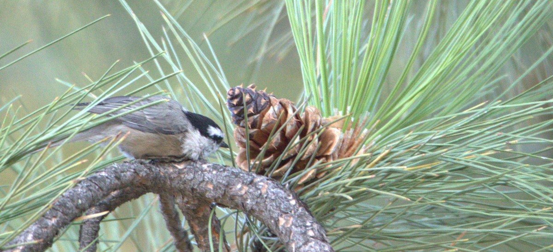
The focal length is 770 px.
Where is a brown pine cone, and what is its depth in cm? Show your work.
Pixel: (286, 135)
Opposite edges: (232, 120), (361, 152)
Apparent size = √((361 − 232)² + (152 − 120)²) = 133 px
Physical size ≈ 7.4 cm
Depth = focal length × physical size ÷ apparent size = 770 × 7.4 ÷ 133 = 42.8 cm
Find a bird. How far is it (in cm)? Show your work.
Pixel: (154, 130)
Opposite edges: (73, 108), (227, 145)
Apparent size = √((227 − 73)² + (145 − 108)²) = 158 px
Physical size ≈ 11.5 cm
Depth = focal length × physical size ÷ apparent size = 770 × 11.5 ÷ 158 = 56.0 cm
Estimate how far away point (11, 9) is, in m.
0.667
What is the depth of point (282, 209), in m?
0.384
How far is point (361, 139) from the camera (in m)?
0.440
